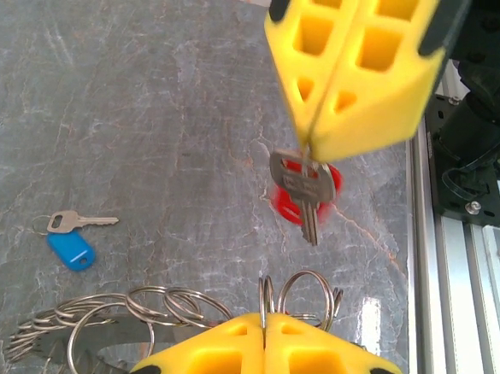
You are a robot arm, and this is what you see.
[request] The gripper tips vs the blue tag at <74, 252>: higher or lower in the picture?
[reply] lower
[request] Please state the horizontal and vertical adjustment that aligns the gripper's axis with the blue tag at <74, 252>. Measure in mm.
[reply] left: 148, then down: 74
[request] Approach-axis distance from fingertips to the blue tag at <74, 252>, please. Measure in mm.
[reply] 148
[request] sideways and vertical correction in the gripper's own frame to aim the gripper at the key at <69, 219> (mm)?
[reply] left: 163, then down: 60
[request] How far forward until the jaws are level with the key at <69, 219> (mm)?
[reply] 175
